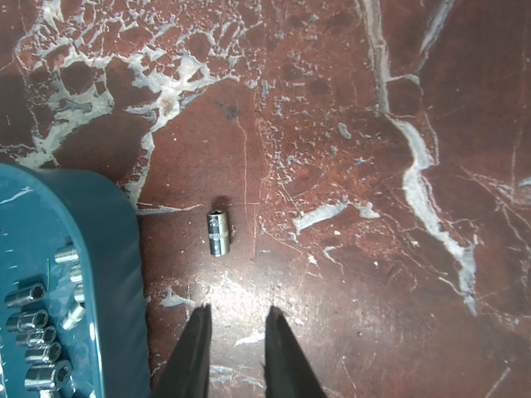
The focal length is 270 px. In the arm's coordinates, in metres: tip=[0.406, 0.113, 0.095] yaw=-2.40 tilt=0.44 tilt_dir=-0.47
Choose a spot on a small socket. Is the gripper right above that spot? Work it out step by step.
Small socket: pixel (29, 295)
Where the gripper would land: (257, 243)
Error right in the picture ≈ -0.168 m
Error up in the picture ≈ -0.044 m
Picture right, in the arm's axes = (cos(yaw), sin(yaw)) = (cos(-2.40), sin(-2.40)) = (-0.737, -0.675)
Picture up, in the arm's axes = (-sin(yaw), cos(yaw)) = (0.675, -0.737)
Move = error right × picture right + error up × picture up = -0.168 × (-0.737, -0.675) + (-0.044) × (0.675, -0.737) = (0.094, 0.146) m
New position = tip + move = (0.406, 0.113) + (0.094, 0.146) = (0.500, 0.259) m
Distance to move = √(0.094² + 0.146²) = 0.174 m
Lined up (within 0.02 m)? 0.174 ≥ 0.02, so no
